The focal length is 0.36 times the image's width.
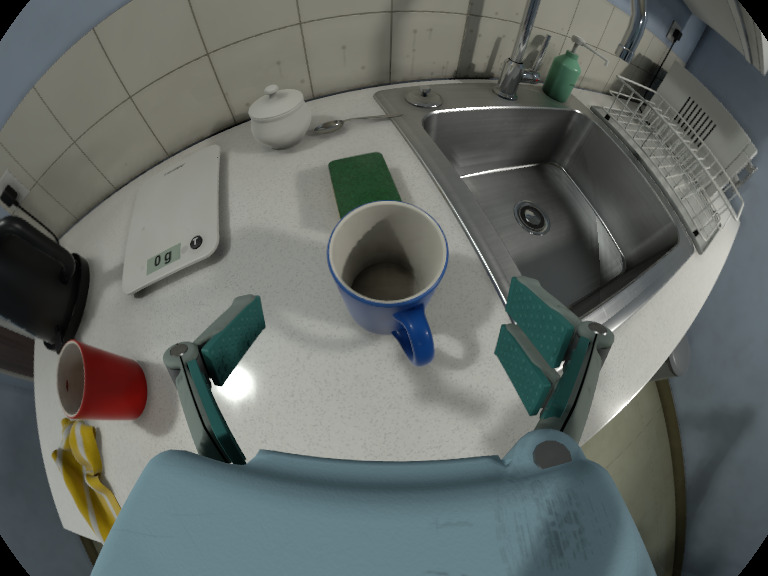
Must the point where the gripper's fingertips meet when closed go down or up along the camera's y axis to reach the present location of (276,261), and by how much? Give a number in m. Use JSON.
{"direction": "up", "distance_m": 0.041}

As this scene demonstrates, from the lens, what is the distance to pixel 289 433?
215 mm

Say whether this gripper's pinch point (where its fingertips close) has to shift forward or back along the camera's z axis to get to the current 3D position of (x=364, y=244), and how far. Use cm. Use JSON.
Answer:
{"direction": "forward", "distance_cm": 9.9}

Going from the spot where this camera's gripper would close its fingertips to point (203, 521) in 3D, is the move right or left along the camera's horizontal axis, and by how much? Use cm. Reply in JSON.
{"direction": "left", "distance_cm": 2.3}

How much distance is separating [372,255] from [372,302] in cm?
9.9

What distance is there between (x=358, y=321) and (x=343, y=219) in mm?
89

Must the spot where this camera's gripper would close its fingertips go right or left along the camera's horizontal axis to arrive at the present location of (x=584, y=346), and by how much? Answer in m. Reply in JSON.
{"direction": "right", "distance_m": 0.061}

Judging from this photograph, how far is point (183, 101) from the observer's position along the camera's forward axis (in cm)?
28.9

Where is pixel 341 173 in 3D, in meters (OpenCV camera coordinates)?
(-0.047, -0.126, 0.283)

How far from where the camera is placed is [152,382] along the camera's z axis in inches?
8.77

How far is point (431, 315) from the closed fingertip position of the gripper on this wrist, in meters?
0.136

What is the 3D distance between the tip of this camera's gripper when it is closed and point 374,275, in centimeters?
13.8

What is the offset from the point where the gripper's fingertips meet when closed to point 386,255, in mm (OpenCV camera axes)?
(3, -44, 128)

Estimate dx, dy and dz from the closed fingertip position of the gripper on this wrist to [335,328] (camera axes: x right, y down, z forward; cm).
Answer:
(-4.5, 2.5, 12.3)

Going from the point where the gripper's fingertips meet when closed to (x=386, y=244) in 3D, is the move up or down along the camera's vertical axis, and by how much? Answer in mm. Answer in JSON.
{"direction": "up", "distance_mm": 51}

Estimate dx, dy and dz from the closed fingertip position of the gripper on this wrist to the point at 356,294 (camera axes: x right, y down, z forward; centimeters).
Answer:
(-1.6, -0.9, 3.3)

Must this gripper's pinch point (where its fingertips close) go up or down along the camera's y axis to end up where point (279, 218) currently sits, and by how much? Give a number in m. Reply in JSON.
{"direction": "up", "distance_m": 0.094}

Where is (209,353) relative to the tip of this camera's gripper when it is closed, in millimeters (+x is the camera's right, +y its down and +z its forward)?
(-62, 10, -47)

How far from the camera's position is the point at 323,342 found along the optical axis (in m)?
0.247

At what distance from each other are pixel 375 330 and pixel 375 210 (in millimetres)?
99
